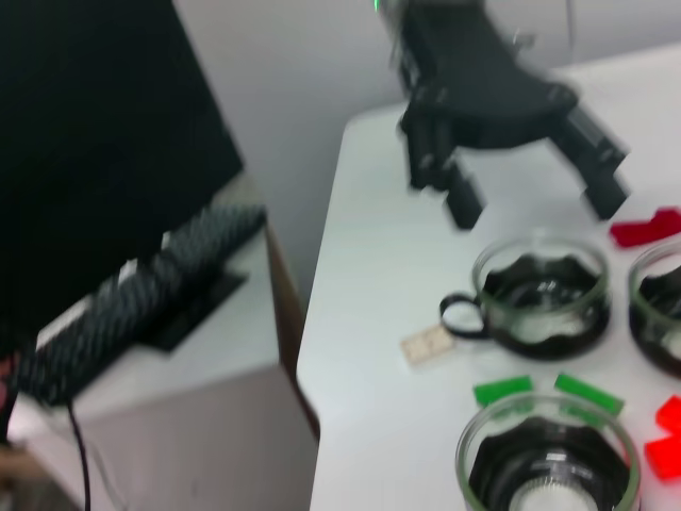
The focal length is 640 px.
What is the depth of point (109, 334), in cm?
81.6
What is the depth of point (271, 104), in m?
0.752
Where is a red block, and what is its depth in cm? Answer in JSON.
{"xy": [663, 452], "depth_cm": 30.1}
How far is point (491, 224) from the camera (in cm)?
49.1
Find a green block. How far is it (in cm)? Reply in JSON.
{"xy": [566, 383], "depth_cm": 34.3}
